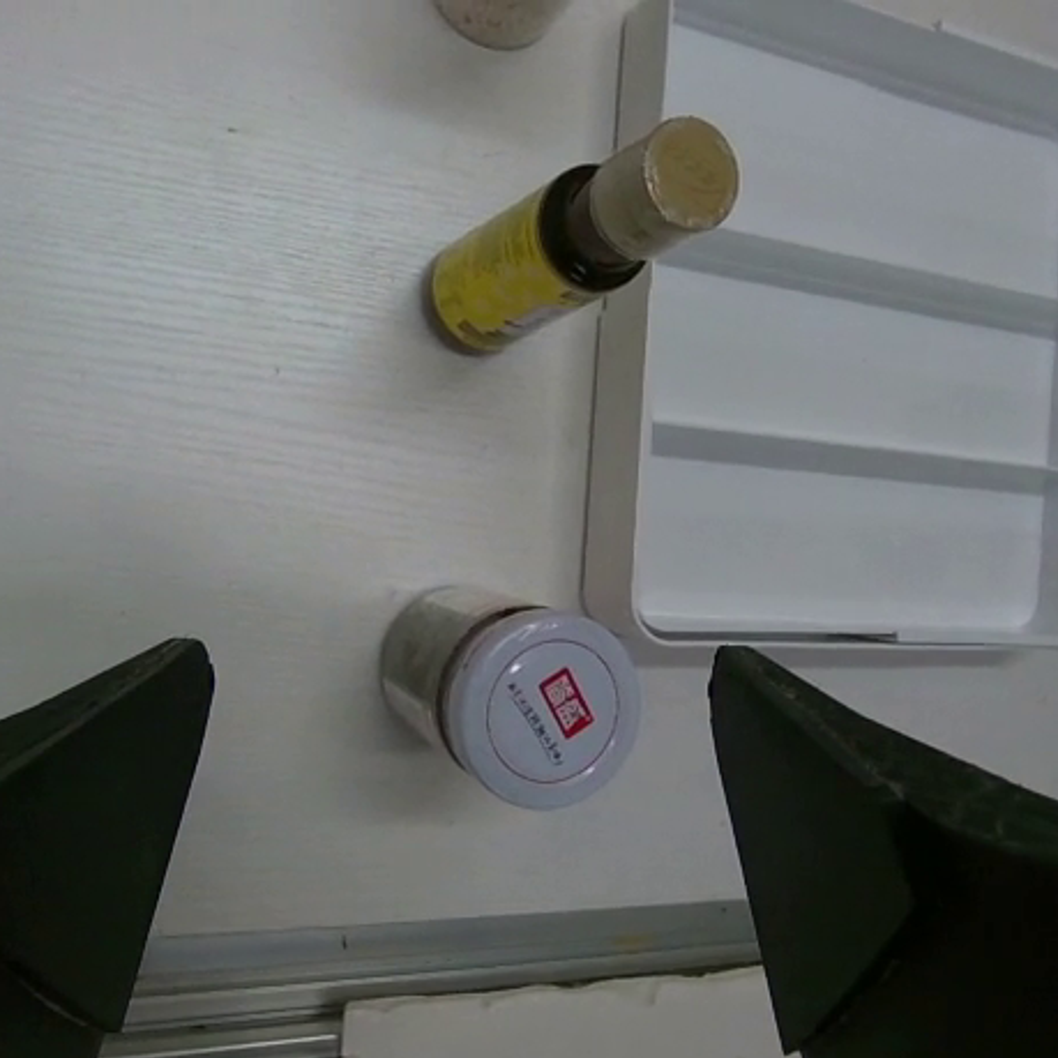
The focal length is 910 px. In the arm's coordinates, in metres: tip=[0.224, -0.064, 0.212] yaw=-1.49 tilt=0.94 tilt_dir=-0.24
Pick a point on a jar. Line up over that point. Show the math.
Jar: pixel (522, 690)
Spot straight below the gripper: (262, 600)
Error right in the picture ≈ 0.060 m
Error up in the picture ≈ -0.023 m
Picture right, in the arm's axes = (cos(yaw), sin(yaw)) = (cos(-1.49), sin(-1.49)) = (0.081, -0.997)
Picture up, in the arm's axes = (-sin(yaw), cos(yaw)) = (0.997, 0.081)
Move = error right × picture right + error up × picture up = 0.060 × (0.081, -0.997) + (-0.023) × (0.997, 0.081) = (-0.018, -0.062) m
Goal = tip + move = (0.224, -0.064) + (-0.018, -0.062) = (0.206, -0.126) m
Length of the move = √((-0.018)² + (-0.062)²) = 0.065 m
Lined up to begin with (within 0.02 m)? 0.065 ≥ 0.02, so no
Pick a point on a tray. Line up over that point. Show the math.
Tray: pixel (860, 404)
Spot straight below the gripper: (262, 600)
Error right in the picture ≈ 0.274 m
Error up in the picture ≈ 0.087 m
Picture right, in the arm's axes = (cos(yaw), sin(yaw)) = (cos(-1.49), sin(-1.49)) = (0.081, -0.997)
Picture up, in the arm's axes = (-sin(yaw), cos(yaw)) = (0.997, 0.081)
Move = error right × picture right + error up × picture up = 0.274 × (0.081, -0.997) + 0.087 × (0.997, 0.081) = (0.109, -0.266) m
Goal = tip + move = (0.224, -0.064) + (0.109, -0.266) = (0.333, -0.330) m
Length of the move = √(0.109² + (-0.266)²) = 0.287 m
Lined up to begin with (within 0.02 m)? 0.287 ≥ 0.02, so no
